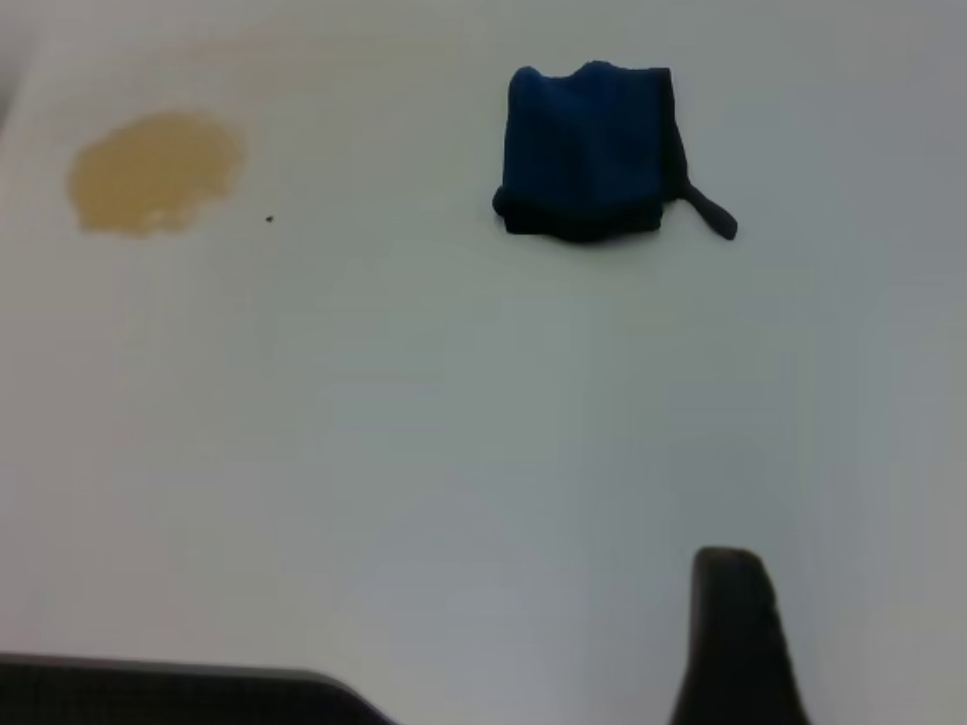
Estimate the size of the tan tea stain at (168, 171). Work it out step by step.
True span ≈ 9.8 cm
Opposite edges: (68, 189), (243, 159)
Apparent span = √((243 - 68)² + (189 - 159)²) = 178 px
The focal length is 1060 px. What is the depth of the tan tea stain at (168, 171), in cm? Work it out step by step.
Depth = focal length · true span / apparent span = 1060 · 9.8 / 178 = 58.4 cm
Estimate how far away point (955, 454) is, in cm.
51.5
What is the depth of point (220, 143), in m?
0.63
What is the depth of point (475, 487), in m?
0.51
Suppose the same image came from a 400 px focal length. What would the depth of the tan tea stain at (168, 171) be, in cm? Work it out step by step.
Depth = focal length · true span / apparent span = 400 · 9.8 / 178 = 22.0 cm
